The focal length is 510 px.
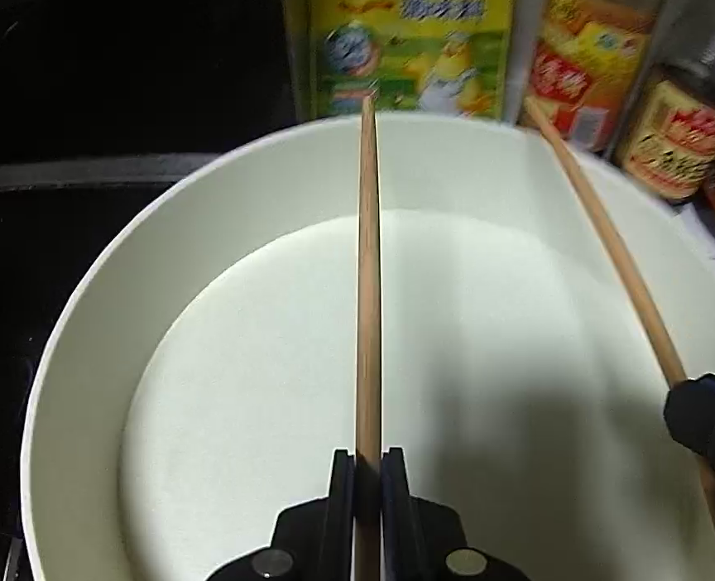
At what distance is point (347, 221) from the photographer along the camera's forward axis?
0.866 feet

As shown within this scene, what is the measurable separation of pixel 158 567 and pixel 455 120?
23.7cm

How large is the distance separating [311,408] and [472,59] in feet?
0.767

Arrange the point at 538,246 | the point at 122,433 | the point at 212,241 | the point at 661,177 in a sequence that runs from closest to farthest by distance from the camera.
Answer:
1. the point at 122,433
2. the point at 212,241
3. the point at 538,246
4. the point at 661,177

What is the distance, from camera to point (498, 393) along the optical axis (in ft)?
0.695

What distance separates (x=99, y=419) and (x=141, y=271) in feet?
0.215

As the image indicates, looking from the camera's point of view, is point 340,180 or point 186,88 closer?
point 340,180

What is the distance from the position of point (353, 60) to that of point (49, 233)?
0.239 metres

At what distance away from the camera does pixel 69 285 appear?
0.284 meters

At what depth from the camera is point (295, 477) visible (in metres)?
0.193

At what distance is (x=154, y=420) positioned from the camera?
0.206m

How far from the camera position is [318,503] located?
0.316 ft

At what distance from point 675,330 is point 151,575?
25.7cm

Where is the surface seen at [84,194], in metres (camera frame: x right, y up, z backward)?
(-0.199, 0.074, -0.329)

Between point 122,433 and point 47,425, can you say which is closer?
point 47,425

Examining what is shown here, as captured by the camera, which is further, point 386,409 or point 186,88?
point 186,88

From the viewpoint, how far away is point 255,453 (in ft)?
0.652

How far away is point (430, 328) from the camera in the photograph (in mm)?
230

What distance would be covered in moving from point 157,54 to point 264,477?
9.51 inches

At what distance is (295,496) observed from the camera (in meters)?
0.188

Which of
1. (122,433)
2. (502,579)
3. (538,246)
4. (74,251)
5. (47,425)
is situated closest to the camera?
(502,579)

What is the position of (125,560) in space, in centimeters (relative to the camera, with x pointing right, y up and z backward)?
(-9.6, -10.8, -16.9)

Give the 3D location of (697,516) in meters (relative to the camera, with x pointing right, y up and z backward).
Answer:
(0.153, -0.098, -0.174)
